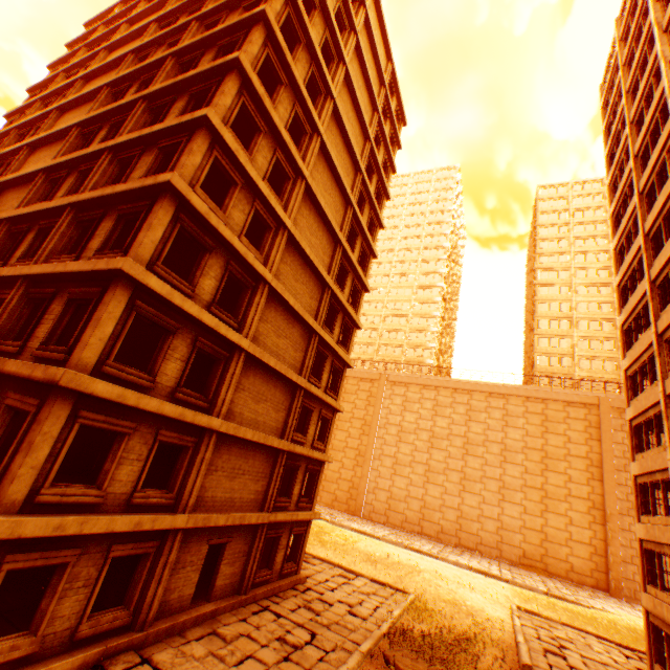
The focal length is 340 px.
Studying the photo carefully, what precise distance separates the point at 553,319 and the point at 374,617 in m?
49.7

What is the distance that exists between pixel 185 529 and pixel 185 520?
51 cm

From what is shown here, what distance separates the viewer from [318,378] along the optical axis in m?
19.3

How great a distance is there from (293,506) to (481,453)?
2910cm

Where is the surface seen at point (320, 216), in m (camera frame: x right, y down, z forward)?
(-0.78, -6.53, 18.42)

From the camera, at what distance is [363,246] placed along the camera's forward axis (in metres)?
24.1

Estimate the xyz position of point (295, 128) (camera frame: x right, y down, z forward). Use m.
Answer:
(-2.03, -10.68, 17.30)

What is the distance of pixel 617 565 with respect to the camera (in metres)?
30.6

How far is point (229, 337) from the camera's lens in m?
12.2

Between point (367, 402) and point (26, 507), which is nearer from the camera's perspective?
point (26, 507)

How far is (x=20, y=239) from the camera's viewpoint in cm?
1430

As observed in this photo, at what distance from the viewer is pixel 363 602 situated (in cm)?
1733

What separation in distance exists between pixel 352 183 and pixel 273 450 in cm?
1705

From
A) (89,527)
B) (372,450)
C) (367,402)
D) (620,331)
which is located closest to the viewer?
(89,527)

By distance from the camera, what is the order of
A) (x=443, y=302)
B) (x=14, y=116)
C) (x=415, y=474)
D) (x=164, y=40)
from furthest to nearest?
(x=443, y=302)
(x=415, y=474)
(x=14, y=116)
(x=164, y=40)

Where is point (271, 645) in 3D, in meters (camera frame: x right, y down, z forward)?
(-2.14, 10.50, 11.33)

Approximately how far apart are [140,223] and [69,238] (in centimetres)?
380

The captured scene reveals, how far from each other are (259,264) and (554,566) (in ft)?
131

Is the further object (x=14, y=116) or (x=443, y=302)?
(x=443, y=302)

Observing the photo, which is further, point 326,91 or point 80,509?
point 326,91

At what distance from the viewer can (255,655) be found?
1046cm

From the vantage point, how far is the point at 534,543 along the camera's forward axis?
111ft

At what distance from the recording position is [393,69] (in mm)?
27266
